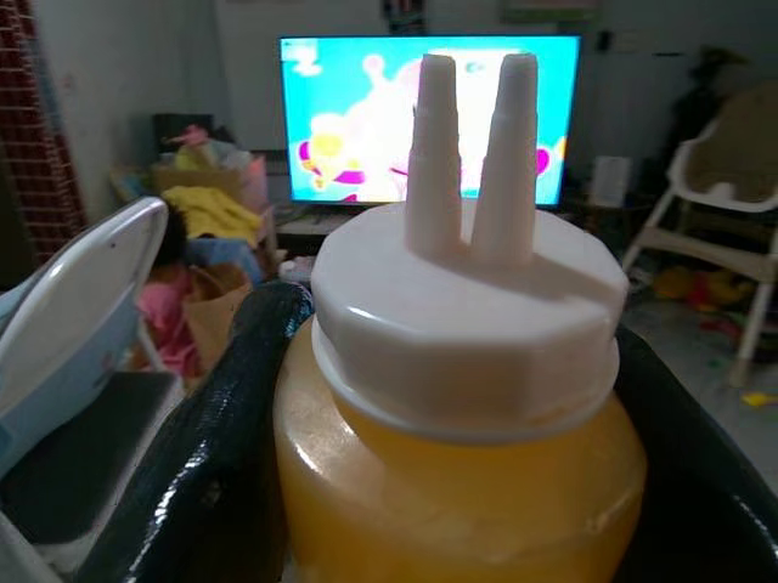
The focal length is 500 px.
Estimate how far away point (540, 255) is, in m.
0.064
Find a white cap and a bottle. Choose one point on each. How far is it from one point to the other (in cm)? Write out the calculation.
White cap: pixel (506, 369), depth ~ 5.6 cm
Bottle: pixel (435, 355), depth ~ 5.5 cm
Gap in the image plane ~ 0.8 cm
Depth gap = 5.6 - 5.5 = 0.1 cm
Distance = sqrt(gap in the image plane**2 + depth gap**2) = sqrt(0.8**2 + 0.1**2) = 0.8 cm
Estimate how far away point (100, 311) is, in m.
0.731
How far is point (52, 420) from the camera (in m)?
0.730
